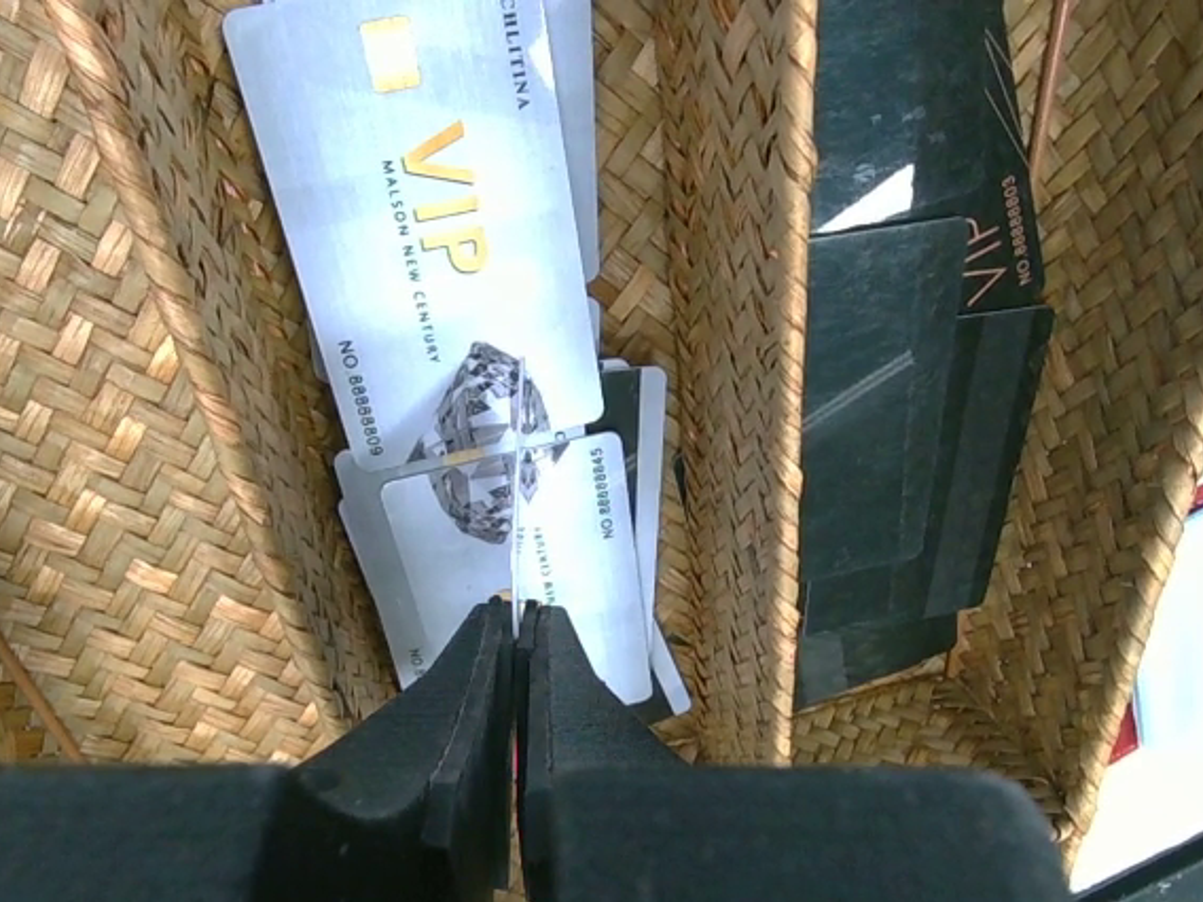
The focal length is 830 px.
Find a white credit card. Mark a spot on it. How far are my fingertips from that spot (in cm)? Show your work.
Where the fingertips would meet: pixel (522, 623), depth ≈ 14.9 cm
White credit card: pixel (405, 115), depth ≈ 14.8 cm
Ahead = object depth − fingertip depth = 14.8 − 14.9 = -0.1 cm
Right of the fingertips ≈ -2.1 cm
Down from the fingertips ≈ -9.1 cm
Distance = √(ahead² + right² + down²) = √((-0.1)² + (-2.1)² + (-9.1)²) = 9.3 cm
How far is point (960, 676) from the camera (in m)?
0.256
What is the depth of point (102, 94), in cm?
9.3
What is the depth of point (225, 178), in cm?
14.7
